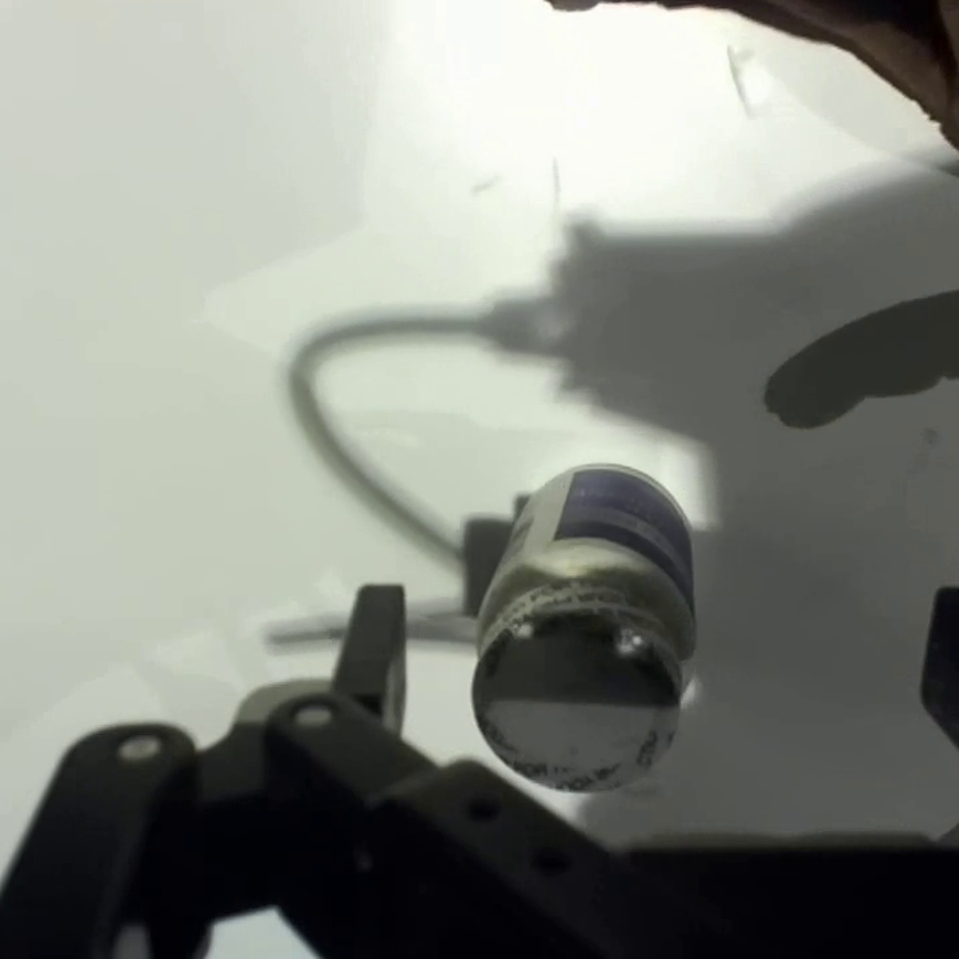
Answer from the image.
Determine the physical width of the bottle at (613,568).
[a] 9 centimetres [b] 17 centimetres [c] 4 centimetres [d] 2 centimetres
c
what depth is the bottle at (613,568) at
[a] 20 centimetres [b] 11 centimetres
a
